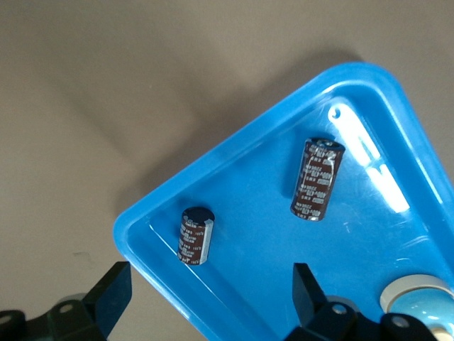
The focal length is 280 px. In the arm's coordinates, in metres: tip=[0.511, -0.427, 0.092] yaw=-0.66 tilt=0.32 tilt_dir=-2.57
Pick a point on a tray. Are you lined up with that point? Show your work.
Tray: at (247, 192)
Going straight down, the gripper lands at: (229, 201)
Error right in the image ≈ 0.016 m
Error up in the image ≈ 0.010 m
Image right, in the arm's axes = (cos(yaw), sin(yaw)) = (cos(-0.66), sin(-0.66)) = (0.790, -0.613)
Image up, in the arm's axes = (-sin(yaw), cos(yaw)) = (0.613, 0.790)
Move = error right · image right + error up · image up = 0.016 · (0.790, -0.613) + 0.010 · (0.613, 0.790) = (0.019, -0.002) m
Target = tip + move = (0.511, -0.427) + (0.019, -0.002) = (0.530, -0.429) m
Length of the move = √(0.019² + (-0.002)²) = 0.019 m
Lined up (within 0.02 m)? 0.019 < 0.02, so yes
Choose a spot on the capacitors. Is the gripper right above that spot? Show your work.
Capacitors: at (195, 235)
Going straight down, the gripper lands at: (229, 201)
Error right in the image ≈ -0.027 m
Error up in the image ≈ -0.018 m
Image right, in the arm's axes = (cos(yaw), sin(yaw)) = (cos(-0.66), sin(-0.66)) = (0.790, -0.613)
Image up, in the arm's axes = (-sin(yaw), cos(yaw)) = (0.613, 0.790)
Move = error right · image right + error up · image up = -0.027 · (0.790, -0.613) + (-0.018) · (0.613, 0.790) = (-0.032, 0.002) m
Target = tip + move = (0.511, -0.427) + (-0.032, 0.002) = (0.479, -0.425) m
Length of the move = √((-0.032)² + 0.002²) = 0.032 m
Lined up (within 0.02 m)? 0.032 ≥ 0.02, so no
